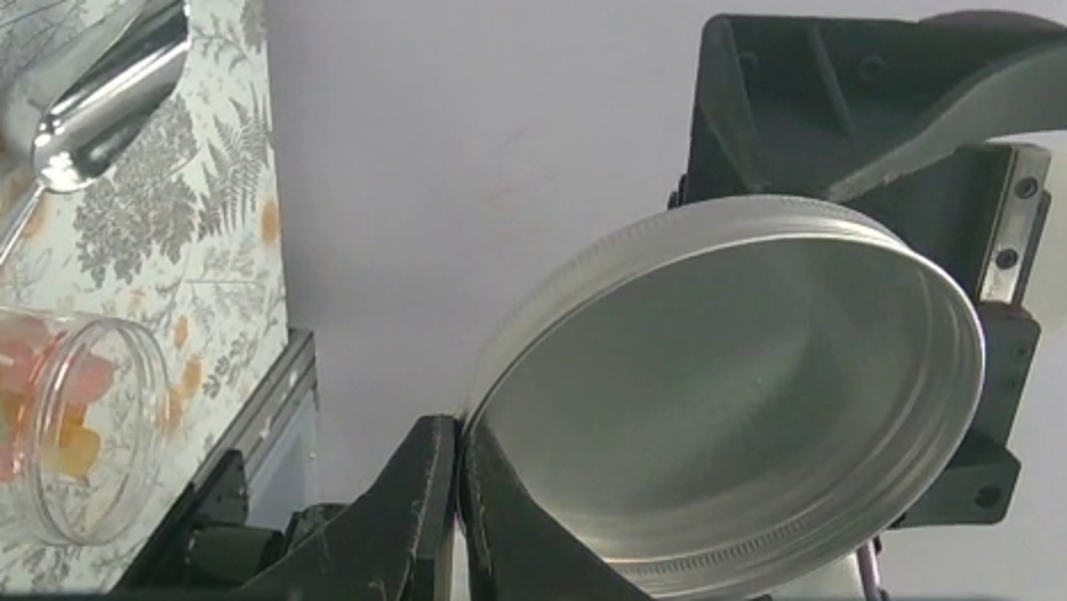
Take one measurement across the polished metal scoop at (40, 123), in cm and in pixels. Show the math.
Actual span: about 5.5 cm
Edge pixels: (6, 89), (97, 179)
Apparent span = sqrt((97 - 6)^2 + (179 - 89)^2) = 128 px
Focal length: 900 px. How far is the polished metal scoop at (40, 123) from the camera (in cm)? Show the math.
Distance from the camera = focal length * actual span / apparent span = 900 * 5.5 / 128 = 38.7 cm
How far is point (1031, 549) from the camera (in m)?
0.858
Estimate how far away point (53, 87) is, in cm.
37.6
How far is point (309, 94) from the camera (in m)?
0.753
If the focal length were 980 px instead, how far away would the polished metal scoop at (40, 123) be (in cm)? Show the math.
Distance from the camera = focal length * actual span / apparent span = 980 * 5.5 / 128 = 42.1 cm
